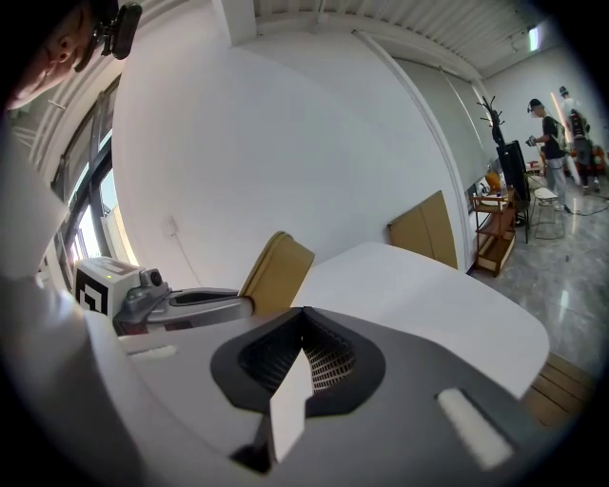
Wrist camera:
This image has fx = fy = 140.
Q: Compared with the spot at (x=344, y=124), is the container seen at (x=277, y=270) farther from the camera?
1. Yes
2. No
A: 2
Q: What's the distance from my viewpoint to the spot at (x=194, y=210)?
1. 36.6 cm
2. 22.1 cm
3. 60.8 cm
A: 3
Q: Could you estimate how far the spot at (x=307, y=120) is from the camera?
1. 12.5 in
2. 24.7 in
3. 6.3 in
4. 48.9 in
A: 2
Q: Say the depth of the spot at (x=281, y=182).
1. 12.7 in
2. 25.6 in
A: 2
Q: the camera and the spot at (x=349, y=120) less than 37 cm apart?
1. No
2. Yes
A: 1
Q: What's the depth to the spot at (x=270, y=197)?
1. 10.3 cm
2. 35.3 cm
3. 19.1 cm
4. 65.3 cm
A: 4
